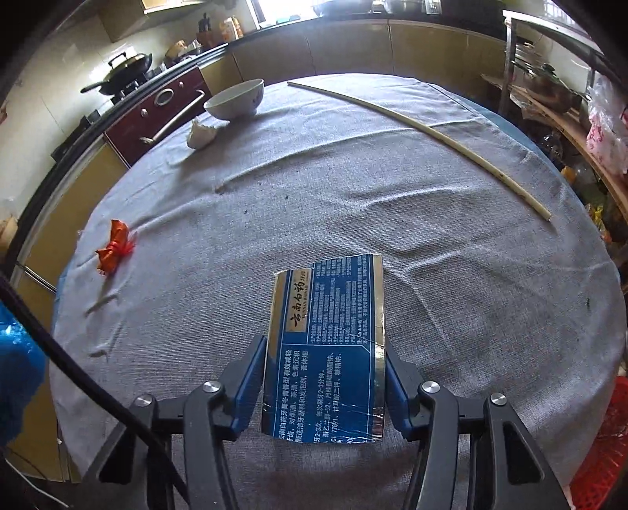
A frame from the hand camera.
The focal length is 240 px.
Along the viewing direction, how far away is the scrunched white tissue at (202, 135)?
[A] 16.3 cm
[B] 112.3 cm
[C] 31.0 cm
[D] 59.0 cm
[C] 31.0 cm
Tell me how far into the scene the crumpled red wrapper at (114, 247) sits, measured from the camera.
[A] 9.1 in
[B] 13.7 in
[A] 9.1 in
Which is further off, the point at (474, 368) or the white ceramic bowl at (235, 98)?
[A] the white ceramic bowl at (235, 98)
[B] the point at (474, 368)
[A] the white ceramic bowl at (235, 98)
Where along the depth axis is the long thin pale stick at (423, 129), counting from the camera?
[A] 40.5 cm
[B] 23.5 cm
[B] 23.5 cm
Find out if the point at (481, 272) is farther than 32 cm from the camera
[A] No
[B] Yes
[A] No
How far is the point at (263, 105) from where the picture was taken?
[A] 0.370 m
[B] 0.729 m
[A] 0.370 m
